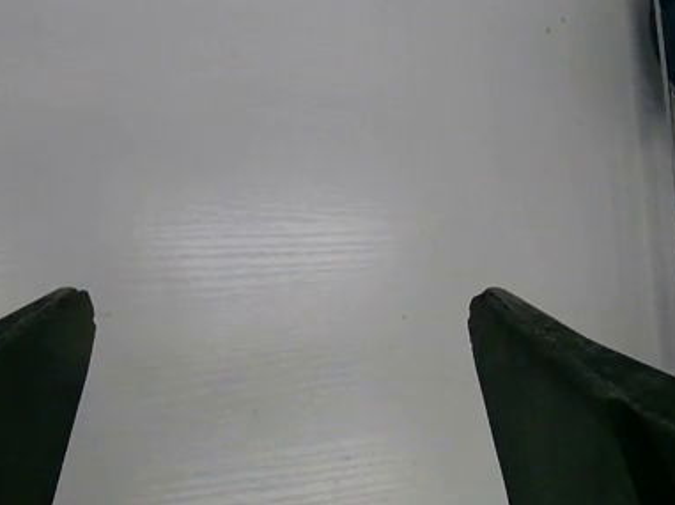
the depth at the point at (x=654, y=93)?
0.500 m.
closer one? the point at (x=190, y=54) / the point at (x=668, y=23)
The point at (x=190, y=54).
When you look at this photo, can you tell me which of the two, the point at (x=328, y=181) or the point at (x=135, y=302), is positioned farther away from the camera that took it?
The point at (x=328, y=181).
